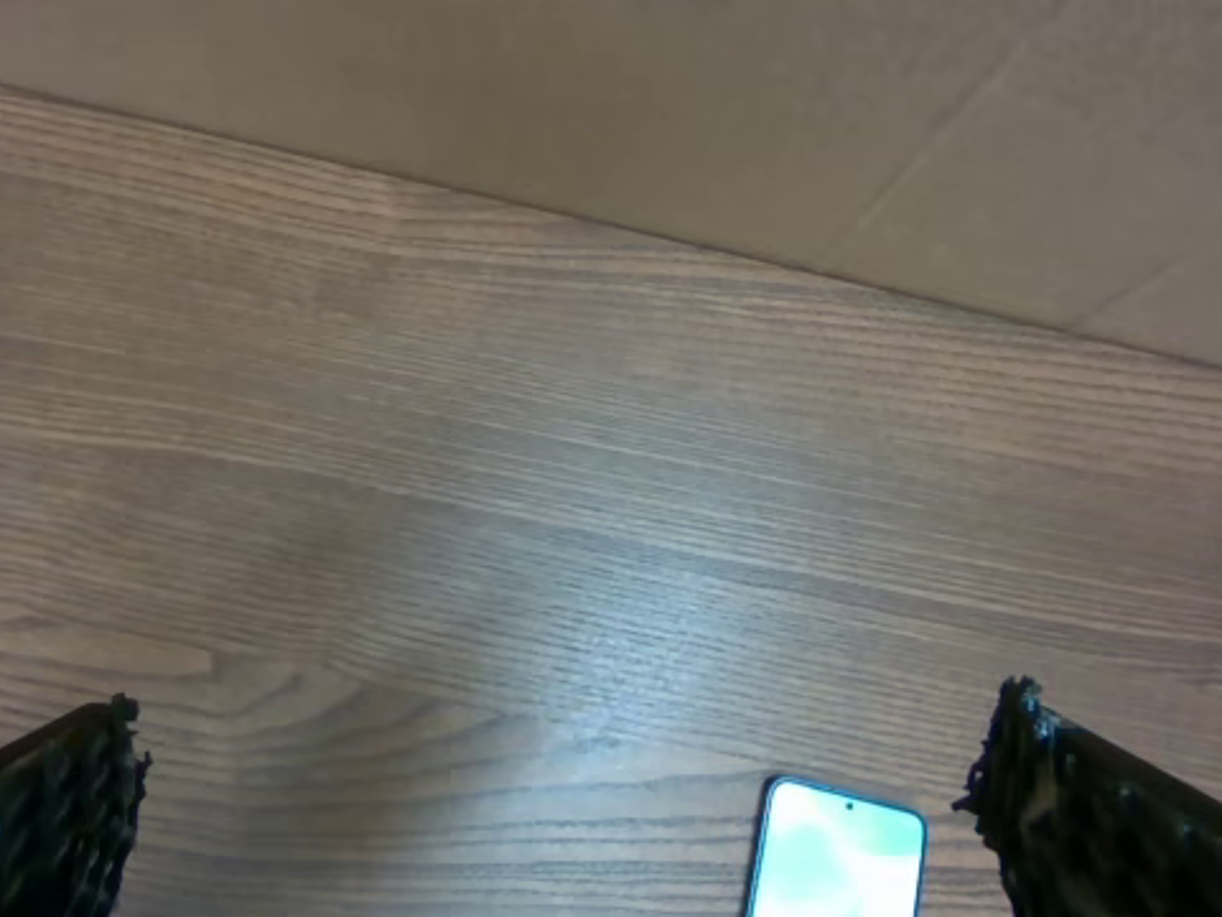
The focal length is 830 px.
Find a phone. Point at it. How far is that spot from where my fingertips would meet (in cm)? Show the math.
Where the fingertips would meet: pixel (526, 753), depth ≈ 9.5 cm
Phone: pixel (841, 841), depth ≈ 37.2 cm
Ahead = object depth − fingertip depth = 37.2 − 9.5 = 27.7 cm
Right of the fingertips ≈ 14.0 cm
Down from the fingertips ≈ 13.9 cm
Straight-line distance = √(ahead² + right² + down²) = √(27.7² + 14.0² + 13.9²) = 34.0 cm
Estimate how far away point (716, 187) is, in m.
0.399
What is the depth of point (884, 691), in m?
0.398
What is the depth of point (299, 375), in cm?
40.7
